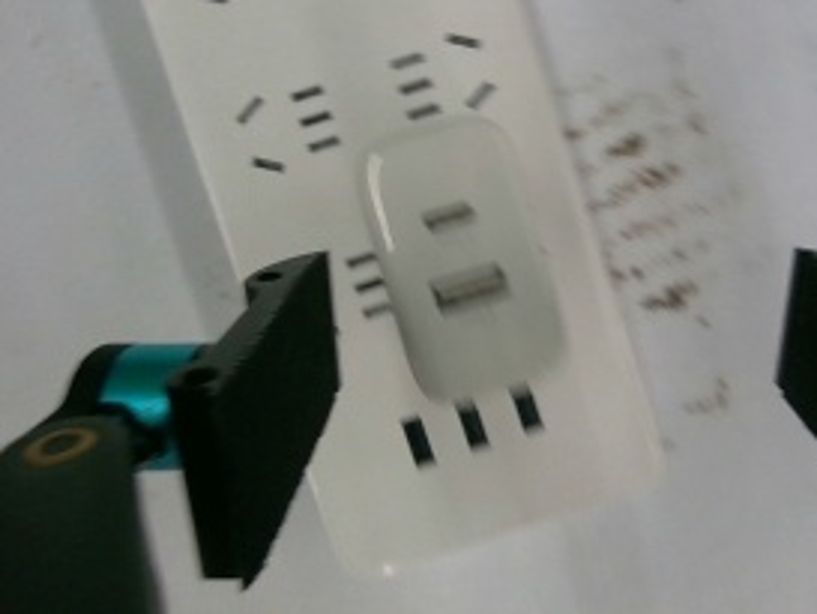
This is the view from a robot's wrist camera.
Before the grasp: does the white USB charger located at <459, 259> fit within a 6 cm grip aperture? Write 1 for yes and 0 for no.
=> 1
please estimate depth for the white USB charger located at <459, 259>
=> I'd say 158 mm.
